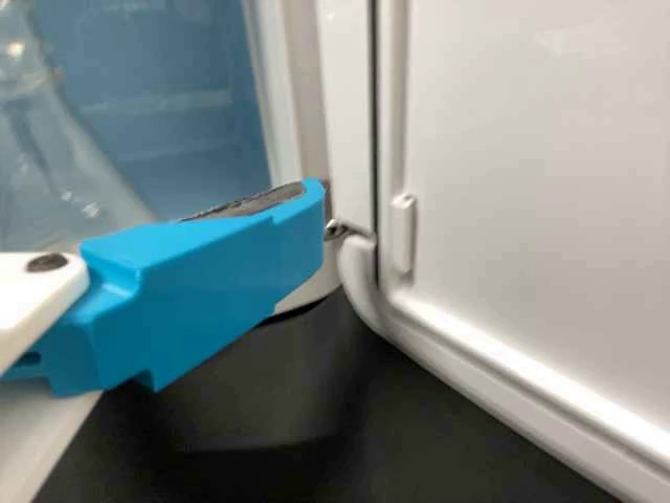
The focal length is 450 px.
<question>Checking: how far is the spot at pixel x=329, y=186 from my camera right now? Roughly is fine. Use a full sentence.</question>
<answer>Along the camera's viewing axis, the spot at pixel x=329, y=186 is 22cm out.</answer>
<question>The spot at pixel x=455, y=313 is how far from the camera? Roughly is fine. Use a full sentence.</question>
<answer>Relative to the camera, the spot at pixel x=455, y=313 sits at a depth of 19cm.</answer>
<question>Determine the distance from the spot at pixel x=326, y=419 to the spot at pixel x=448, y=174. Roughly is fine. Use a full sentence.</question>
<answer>The spot at pixel x=448, y=174 lies at a distance from the spot at pixel x=326, y=419 of about 11cm.</answer>
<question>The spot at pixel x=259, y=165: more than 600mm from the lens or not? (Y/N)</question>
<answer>N.</answer>
